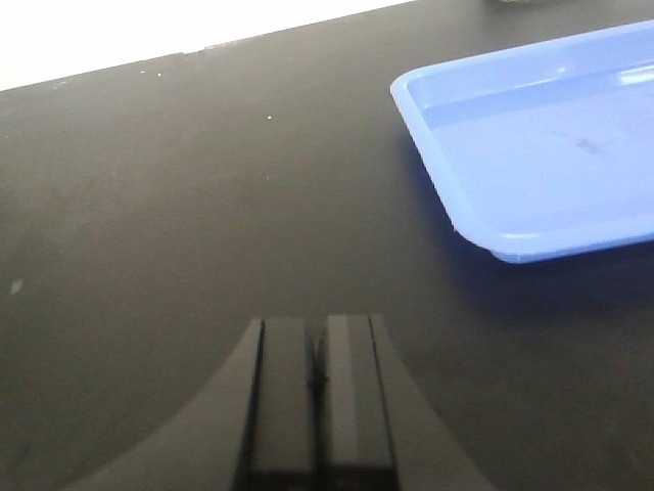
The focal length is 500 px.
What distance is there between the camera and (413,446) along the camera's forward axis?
0.073m

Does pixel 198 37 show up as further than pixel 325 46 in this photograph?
Yes

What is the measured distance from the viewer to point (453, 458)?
71mm

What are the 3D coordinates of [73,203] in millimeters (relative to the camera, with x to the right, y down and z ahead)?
(-218, -19, 449)

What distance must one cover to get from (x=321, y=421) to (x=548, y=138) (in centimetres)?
35.8

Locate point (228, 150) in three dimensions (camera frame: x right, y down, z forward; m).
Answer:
(-0.085, -0.069, 0.473)

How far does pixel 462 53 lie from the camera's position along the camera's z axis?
0.552 meters

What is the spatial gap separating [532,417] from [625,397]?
4.1 cm

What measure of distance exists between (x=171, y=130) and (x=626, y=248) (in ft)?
1.410

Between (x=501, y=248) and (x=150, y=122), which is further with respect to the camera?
(x=150, y=122)

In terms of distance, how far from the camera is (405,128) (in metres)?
0.439

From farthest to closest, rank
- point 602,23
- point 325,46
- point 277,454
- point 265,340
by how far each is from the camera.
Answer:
1. point 325,46
2. point 602,23
3. point 265,340
4. point 277,454

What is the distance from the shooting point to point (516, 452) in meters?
0.208

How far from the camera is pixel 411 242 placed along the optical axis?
1.049 feet

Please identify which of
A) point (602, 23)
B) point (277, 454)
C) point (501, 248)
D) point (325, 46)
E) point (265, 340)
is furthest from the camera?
point (325, 46)

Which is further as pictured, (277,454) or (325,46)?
(325,46)

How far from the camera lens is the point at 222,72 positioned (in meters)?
0.654

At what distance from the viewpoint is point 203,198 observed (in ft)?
1.356

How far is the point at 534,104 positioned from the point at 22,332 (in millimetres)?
417

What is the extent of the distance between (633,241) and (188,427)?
0.857 ft

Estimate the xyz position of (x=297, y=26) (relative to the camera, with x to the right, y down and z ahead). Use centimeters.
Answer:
(-3.0, -29.4, 74.7)

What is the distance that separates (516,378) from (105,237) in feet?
1.016

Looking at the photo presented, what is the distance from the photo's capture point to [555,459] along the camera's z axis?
0.203m
